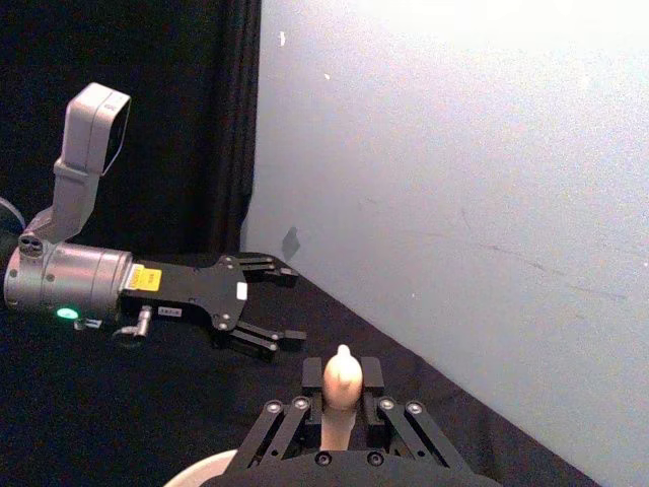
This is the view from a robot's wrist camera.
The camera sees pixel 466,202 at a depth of 48.6 cm.
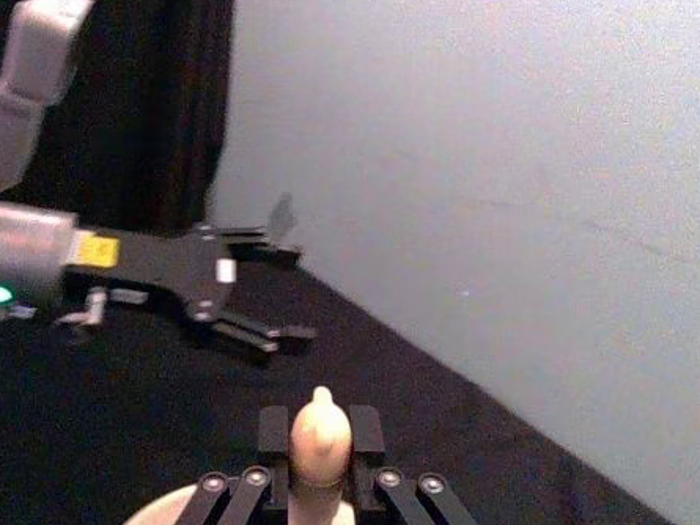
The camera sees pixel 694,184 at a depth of 44.1 cm.
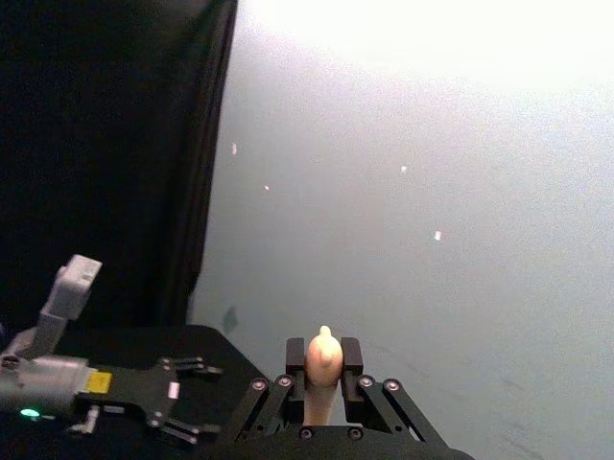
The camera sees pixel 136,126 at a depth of 96.3 cm.
